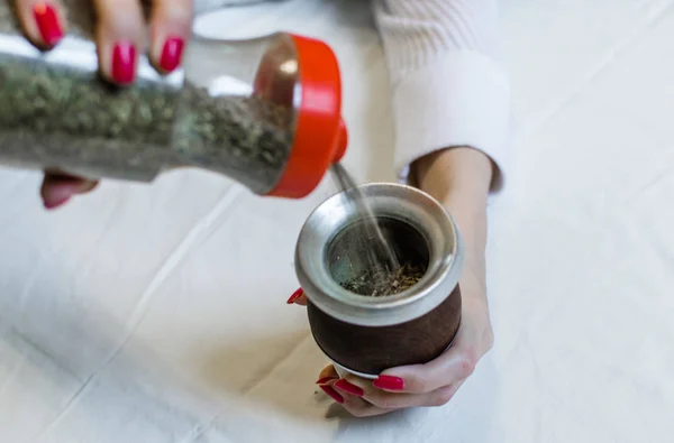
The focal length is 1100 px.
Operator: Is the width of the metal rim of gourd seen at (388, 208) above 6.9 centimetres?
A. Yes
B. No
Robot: A
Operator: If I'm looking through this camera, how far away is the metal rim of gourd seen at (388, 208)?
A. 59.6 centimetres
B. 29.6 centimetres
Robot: A
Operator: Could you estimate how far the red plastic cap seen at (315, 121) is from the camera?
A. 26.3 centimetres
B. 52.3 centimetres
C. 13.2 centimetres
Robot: B
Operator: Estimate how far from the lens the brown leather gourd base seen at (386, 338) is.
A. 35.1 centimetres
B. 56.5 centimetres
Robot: B
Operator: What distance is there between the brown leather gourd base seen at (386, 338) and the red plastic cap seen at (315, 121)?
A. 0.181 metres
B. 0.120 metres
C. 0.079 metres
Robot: B
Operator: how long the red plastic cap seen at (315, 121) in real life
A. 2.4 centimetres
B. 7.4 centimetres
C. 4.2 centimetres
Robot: B
